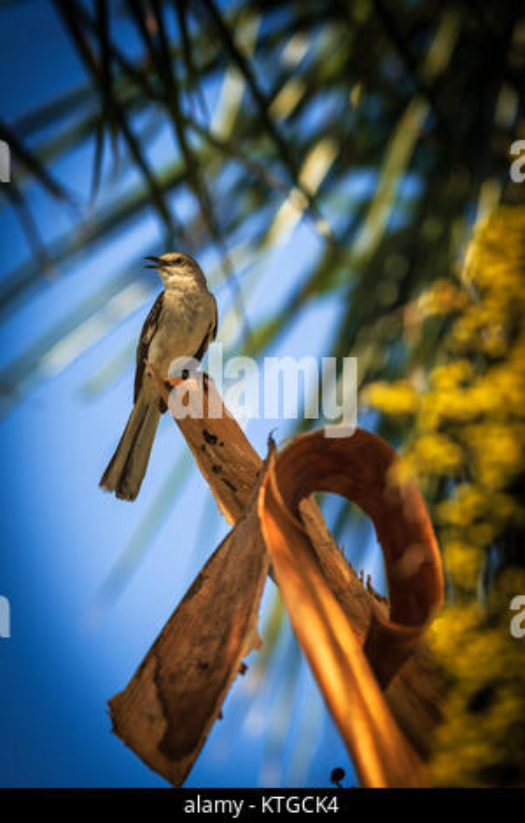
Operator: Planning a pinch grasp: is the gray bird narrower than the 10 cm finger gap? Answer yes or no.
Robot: Yes
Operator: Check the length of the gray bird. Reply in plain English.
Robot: The longest measurement of the gray bird is around 22.5 cm.
